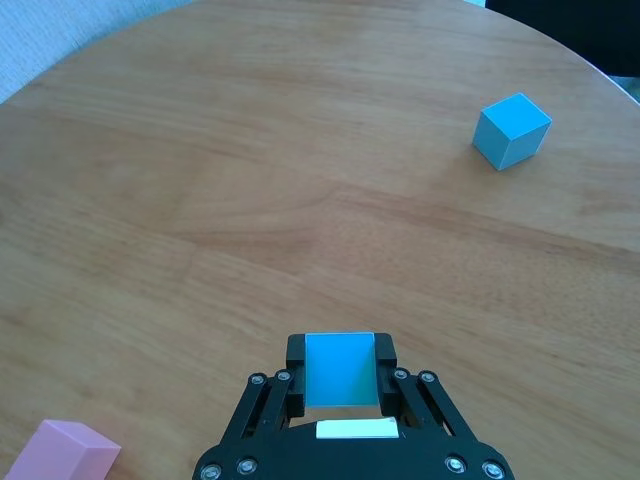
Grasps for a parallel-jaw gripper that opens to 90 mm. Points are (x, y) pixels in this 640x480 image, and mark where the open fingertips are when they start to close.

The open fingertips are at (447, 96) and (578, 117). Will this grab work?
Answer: No

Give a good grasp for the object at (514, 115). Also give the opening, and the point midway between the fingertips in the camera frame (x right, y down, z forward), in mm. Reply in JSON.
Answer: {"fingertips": [[445, 133], [568, 145]], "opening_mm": 78, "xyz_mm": [128, -70, 263]}

